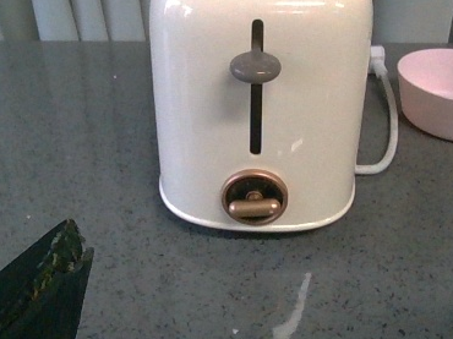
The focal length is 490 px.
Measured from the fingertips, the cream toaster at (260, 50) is 15 centimetres away.
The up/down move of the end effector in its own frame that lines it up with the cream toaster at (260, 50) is 2 centimetres down.
